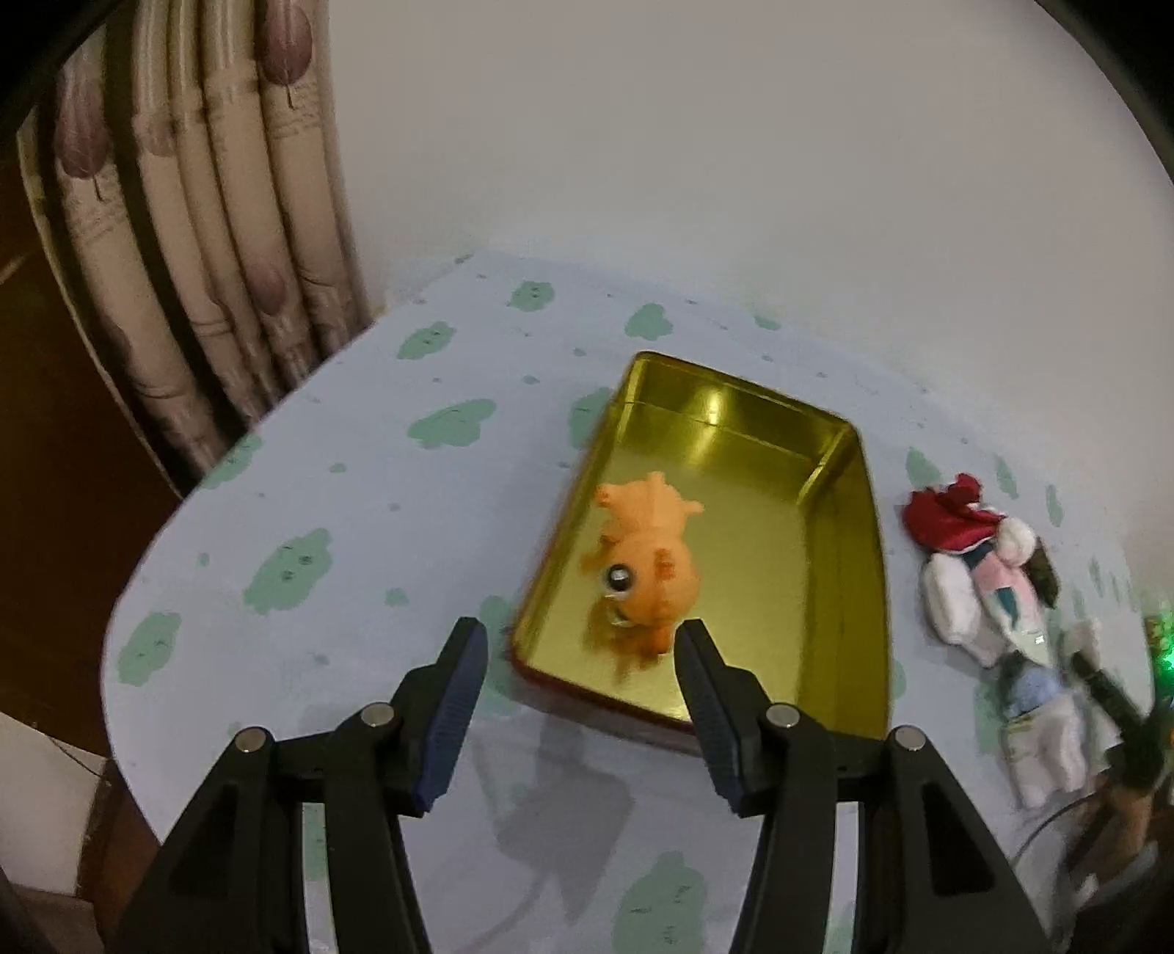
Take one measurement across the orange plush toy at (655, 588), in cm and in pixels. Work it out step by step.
Real span ≈ 8.8 cm
Edge pixels: (647, 476), (661, 653)
Span in pixels = √((661 - 647)² + (653 - 476)²) = 178 px
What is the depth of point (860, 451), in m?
0.27
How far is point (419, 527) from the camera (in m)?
0.26
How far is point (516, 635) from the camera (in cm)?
16.8
